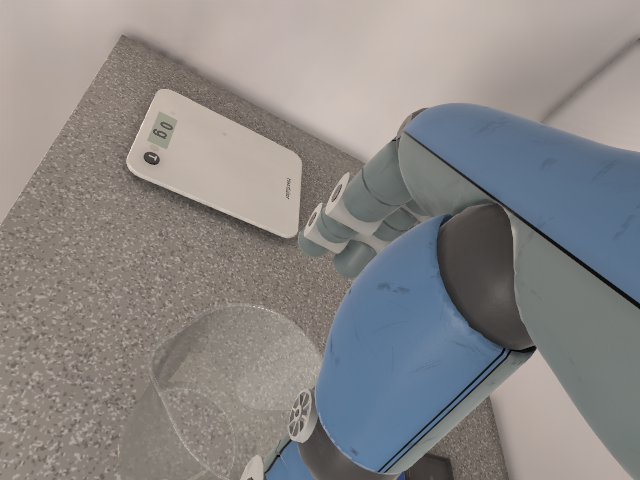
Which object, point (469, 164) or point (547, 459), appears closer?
point (469, 164)

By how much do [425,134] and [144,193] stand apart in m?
0.430

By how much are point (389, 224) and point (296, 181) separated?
14.98 inches

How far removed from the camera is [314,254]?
316 mm

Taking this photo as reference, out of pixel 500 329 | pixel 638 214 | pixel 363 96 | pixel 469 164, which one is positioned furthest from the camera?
pixel 363 96

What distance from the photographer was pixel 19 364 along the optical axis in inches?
14.40

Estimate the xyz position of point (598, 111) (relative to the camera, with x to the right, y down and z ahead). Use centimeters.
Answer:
(40.4, -18.6, 68.1)

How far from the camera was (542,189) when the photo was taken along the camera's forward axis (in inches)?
4.09

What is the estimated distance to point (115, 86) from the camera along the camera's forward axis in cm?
59.7

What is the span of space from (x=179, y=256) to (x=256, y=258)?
0.313 feet

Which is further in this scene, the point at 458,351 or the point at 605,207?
the point at 458,351

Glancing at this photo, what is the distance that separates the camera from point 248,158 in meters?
0.632

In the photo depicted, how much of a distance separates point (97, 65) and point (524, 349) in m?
0.764

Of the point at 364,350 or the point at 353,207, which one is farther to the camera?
the point at 353,207

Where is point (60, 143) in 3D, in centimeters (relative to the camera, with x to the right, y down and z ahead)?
(-27.8, -10.3, 50.2)

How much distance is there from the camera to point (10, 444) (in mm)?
335

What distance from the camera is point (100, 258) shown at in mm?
453

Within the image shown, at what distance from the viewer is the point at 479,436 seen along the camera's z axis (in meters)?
0.600

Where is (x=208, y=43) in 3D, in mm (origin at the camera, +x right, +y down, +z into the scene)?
(-162, -286, 682)

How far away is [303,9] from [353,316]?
24.24 inches

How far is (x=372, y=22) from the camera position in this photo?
2.152 ft

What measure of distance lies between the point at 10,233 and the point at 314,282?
32.7 centimetres

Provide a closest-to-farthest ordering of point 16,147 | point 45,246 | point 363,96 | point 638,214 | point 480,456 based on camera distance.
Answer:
point 638,214 → point 45,246 → point 480,456 → point 363,96 → point 16,147
